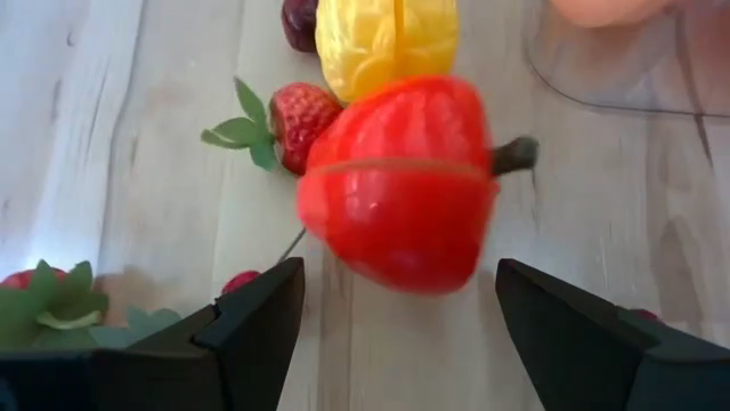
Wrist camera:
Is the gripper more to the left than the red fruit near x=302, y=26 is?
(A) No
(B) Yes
A
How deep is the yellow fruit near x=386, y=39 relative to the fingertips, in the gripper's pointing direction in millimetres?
24 mm
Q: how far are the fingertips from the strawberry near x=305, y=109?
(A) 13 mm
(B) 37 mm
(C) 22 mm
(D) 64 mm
D
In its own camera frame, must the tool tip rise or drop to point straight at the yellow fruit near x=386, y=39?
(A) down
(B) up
B
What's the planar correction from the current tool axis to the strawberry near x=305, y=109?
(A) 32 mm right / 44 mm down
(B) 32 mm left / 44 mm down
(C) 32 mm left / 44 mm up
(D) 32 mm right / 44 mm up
C
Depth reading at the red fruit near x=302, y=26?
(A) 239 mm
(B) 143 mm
B
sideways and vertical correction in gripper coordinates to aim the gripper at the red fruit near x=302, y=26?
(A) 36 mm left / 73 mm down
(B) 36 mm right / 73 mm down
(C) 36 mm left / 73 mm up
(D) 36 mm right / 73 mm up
C
